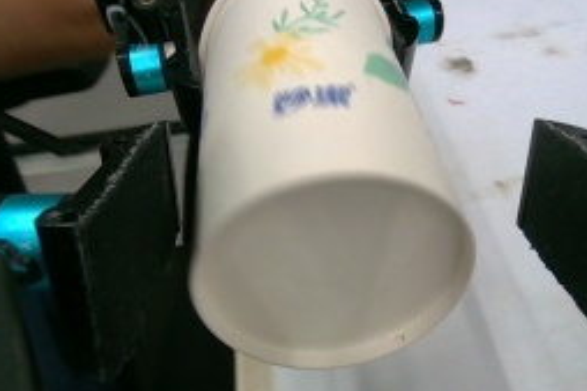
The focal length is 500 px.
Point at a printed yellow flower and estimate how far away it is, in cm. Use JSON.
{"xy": [283, 52], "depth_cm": 9.7}
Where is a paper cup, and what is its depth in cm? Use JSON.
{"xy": [331, 269], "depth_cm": 8.4}
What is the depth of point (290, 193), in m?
0.075
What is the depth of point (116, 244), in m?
0.078
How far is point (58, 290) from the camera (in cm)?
7.0
